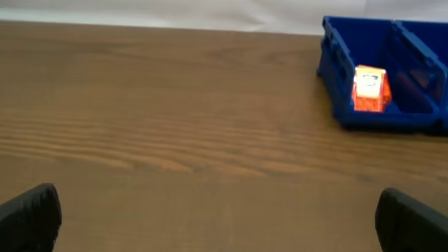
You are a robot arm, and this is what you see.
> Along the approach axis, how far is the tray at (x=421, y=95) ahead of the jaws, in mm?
267 millimetres
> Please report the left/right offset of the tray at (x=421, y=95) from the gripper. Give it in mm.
right: 219 millimetres
